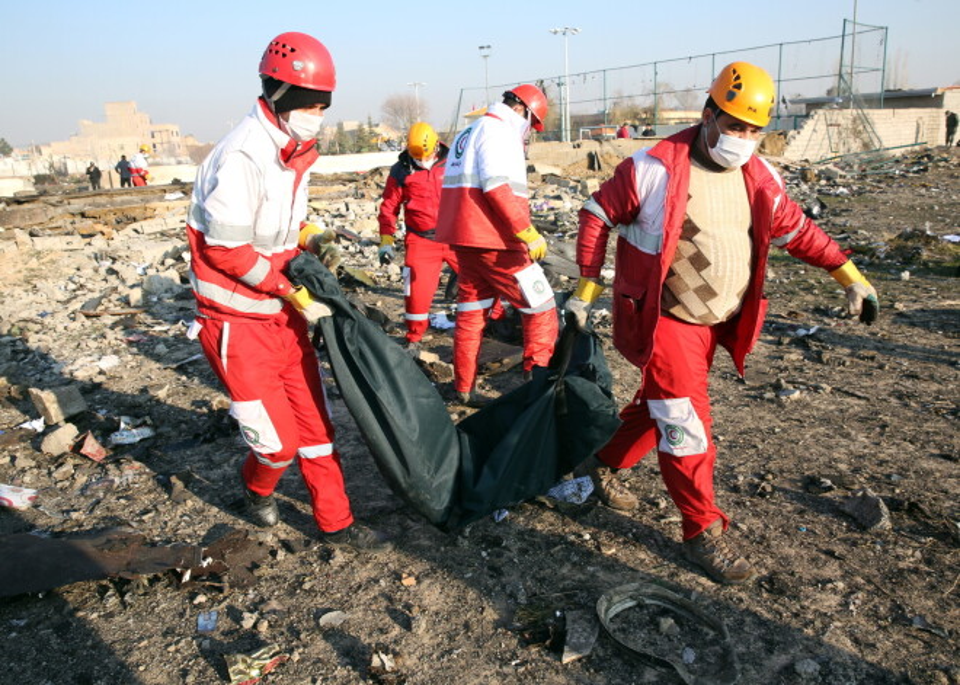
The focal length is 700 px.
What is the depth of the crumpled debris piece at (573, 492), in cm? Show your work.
Opposite edges: (548, 491), (594, 490)
True span ≈ 22.8 cm
Apparent span = √((594 − 548)² + (491 − 490)²) = 46 px
Distance = focal length × true span / apparent span = 700 × 22.8 / 46 = 347.0 cm
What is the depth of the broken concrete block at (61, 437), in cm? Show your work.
Opposite edges: (42, 452), (78, 430)
True span ≈ 24.7 cm
Apparent span = √((78 − 42)² + (452 − 430)²) = 42 px
Distance = focal length × true span / apparent span = 700 × 24.7 / 42 = 411.7 cm
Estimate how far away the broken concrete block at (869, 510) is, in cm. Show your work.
Opposite edges: (850, 495), (890, 528)
True span ≈ 23.2 cm
Apparent span = √((890 − 850)² + (528 − 495)²) = 52 px
Distance = focal length × true span / apparent span = 700 × 23.2 / 52 = 312.3 cm
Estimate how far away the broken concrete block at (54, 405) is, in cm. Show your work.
Opposite edges: (33, 405), (87, 405)
True span ≈ 34.8 cm
Apparent span = 87 − 33 = 54 px
Distance = focal length × true span / apparent span = 700 × 34.8 / 54 = 451.1 cm
